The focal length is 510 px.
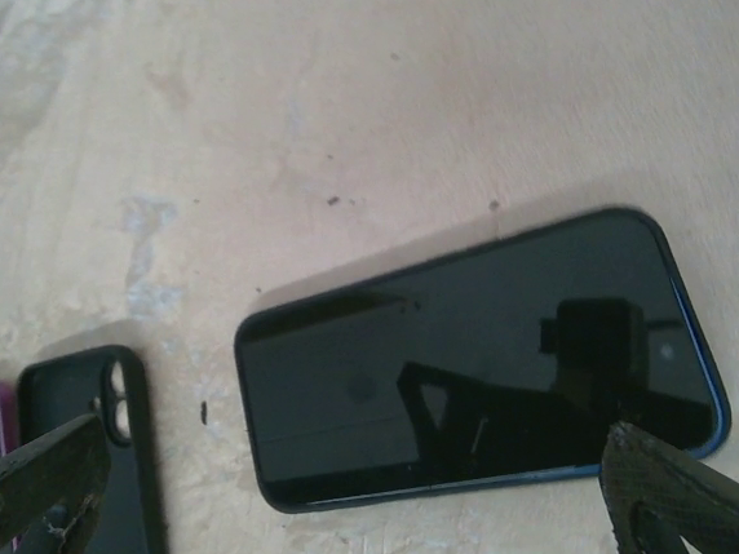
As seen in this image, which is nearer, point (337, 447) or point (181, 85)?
point (337, 447)

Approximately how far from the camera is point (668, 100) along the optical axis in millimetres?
161

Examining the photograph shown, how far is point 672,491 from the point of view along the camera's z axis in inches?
3.01

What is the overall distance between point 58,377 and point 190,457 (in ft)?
0.262

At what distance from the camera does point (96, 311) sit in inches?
9.13

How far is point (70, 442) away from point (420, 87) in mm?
160

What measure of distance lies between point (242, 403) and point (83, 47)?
20.1 centimetres

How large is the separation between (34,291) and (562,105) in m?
0.253

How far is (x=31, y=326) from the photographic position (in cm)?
24.5

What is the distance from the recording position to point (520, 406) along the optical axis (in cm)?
15.7

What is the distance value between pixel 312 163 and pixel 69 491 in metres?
0.146

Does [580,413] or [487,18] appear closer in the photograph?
[580,413]

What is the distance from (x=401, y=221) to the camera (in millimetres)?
186

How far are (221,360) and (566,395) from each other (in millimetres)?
130

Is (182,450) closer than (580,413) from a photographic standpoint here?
No

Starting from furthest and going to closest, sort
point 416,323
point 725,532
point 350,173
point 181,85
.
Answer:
point 181,85, point 350,173, point 416,323, point 725,532

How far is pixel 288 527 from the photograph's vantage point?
18.9cm

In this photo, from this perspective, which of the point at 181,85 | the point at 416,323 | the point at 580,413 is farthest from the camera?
the point at 181,85

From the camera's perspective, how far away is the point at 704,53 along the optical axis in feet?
0.521

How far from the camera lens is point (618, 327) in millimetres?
148

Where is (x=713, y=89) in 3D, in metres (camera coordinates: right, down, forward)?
(0.105, -0.057, 0.157)

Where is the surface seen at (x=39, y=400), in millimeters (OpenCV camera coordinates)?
(-156, 59, 234)

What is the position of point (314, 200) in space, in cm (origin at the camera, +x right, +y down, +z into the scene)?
(-2.2, -3.0, 19.9)
